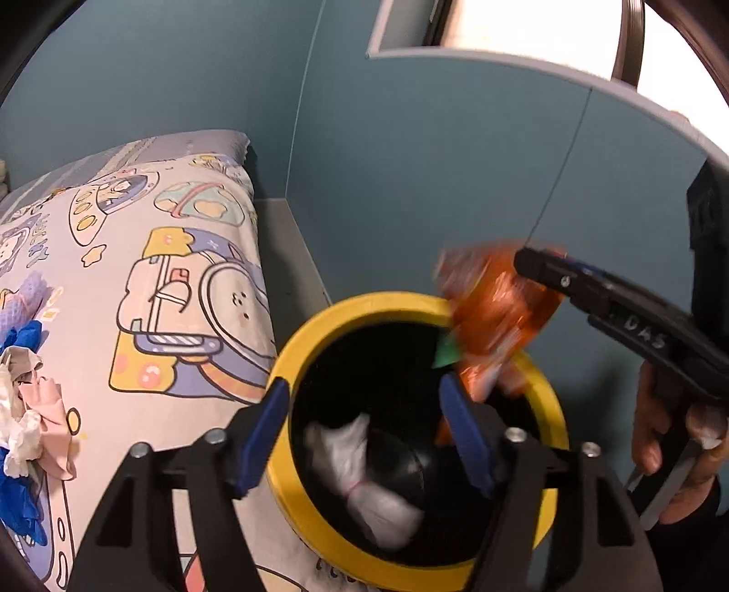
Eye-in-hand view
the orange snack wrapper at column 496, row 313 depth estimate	16.8 centimetres
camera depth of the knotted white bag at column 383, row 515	21.5 centimetres
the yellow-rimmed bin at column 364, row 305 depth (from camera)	25.8 centimetres
